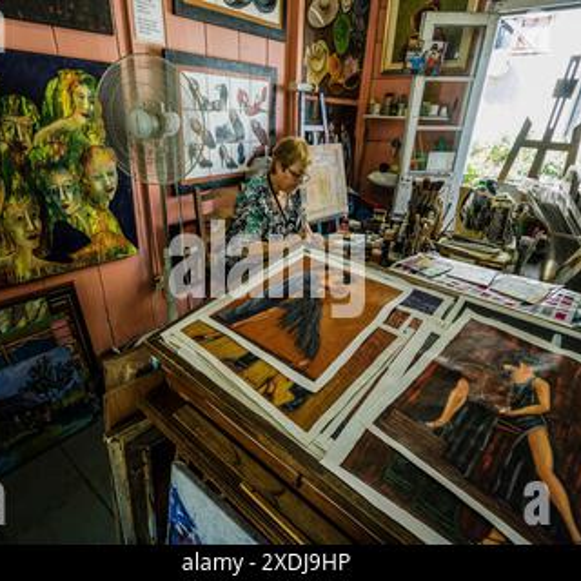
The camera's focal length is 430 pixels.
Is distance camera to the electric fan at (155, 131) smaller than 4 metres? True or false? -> True.
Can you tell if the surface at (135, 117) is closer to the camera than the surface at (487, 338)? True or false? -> False.
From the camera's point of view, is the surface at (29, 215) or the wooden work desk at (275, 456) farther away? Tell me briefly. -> It's the surface at (29, 215).
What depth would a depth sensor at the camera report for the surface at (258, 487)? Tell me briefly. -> Depth: 0.8 metres.
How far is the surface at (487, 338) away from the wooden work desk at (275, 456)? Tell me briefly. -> Roughly 0.5 metres.
